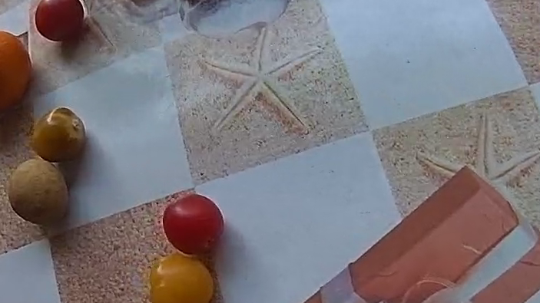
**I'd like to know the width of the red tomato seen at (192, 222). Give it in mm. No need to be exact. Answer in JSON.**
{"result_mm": 20}

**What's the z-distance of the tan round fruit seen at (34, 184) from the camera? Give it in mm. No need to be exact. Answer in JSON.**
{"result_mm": 153}

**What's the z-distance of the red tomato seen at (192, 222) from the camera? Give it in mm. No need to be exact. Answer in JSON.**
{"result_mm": 149}

